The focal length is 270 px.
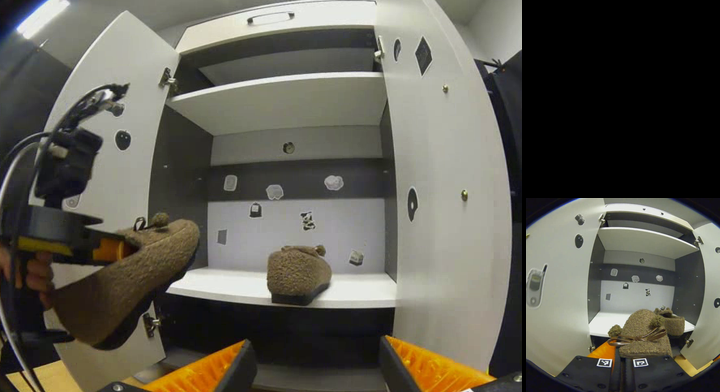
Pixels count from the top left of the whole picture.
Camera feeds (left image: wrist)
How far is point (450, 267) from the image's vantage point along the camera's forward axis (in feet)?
0.533

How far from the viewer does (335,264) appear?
647mm

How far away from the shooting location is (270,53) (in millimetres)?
582

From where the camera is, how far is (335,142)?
2.292 feet

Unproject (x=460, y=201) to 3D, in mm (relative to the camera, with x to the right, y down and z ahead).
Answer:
(148, 1, 152)

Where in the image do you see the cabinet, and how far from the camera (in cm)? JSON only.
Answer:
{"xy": [288, 92], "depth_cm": 53.2}

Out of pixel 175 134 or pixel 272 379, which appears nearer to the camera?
pixel 272 379

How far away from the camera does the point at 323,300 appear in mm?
368

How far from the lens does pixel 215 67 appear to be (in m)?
0.653

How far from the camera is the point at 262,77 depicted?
0.713 metres

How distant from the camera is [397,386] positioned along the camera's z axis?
0.079 meters

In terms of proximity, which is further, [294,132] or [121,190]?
[294,132]

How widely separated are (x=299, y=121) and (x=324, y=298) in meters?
0.525

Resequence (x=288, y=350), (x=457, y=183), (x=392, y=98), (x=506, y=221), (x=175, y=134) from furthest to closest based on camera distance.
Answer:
(x=175, y=134) > (x=288, y=350) > (x=392, y=98) > (x=457, y=183) > (x=506, y=221)

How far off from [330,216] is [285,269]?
343mm

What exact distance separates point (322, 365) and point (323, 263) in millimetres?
260

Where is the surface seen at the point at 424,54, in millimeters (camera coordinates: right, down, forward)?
(155, -174, 191)

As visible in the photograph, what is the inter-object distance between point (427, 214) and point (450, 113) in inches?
4.88
